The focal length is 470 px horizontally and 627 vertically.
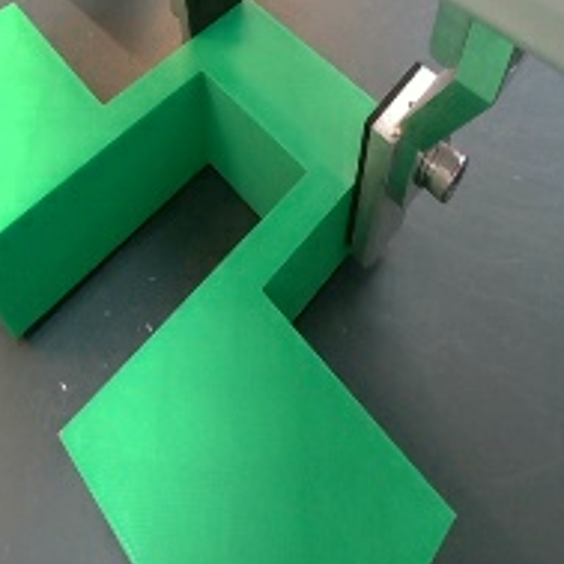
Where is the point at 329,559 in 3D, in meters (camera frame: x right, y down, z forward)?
(0.009, 0.040, 0.092)

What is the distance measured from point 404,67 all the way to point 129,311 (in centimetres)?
12.3

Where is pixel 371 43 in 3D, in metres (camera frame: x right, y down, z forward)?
(0.036, -0.072, 0.184)

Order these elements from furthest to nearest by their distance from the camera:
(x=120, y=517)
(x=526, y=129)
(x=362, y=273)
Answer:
1. (x=526, y=129)
2. (x=362, y=273)
3. (x=120, y=517)

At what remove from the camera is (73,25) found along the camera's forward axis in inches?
7.07

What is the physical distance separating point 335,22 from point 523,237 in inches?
3.75

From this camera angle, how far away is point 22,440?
121 mm

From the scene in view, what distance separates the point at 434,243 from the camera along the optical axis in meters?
0.15

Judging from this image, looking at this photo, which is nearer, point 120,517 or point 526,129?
point 120,517

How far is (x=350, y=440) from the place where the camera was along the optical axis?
0.334ft

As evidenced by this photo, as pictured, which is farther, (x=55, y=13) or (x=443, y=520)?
(x=55, y=13)

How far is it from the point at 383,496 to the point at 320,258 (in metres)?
0.06

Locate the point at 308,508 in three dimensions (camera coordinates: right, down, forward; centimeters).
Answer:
(0.5, 3.4, 9.5)

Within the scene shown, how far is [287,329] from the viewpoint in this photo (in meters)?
0.11

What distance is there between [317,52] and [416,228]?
6.8cm

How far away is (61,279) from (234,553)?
81 millimetres

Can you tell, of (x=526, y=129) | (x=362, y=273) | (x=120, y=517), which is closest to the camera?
(x=120, y=517)

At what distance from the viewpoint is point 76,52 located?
0.570 ft

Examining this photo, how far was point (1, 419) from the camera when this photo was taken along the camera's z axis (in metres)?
0.12

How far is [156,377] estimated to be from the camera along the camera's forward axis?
0.10 m

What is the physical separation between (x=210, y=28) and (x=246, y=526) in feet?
0.41

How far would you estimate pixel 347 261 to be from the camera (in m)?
0.15
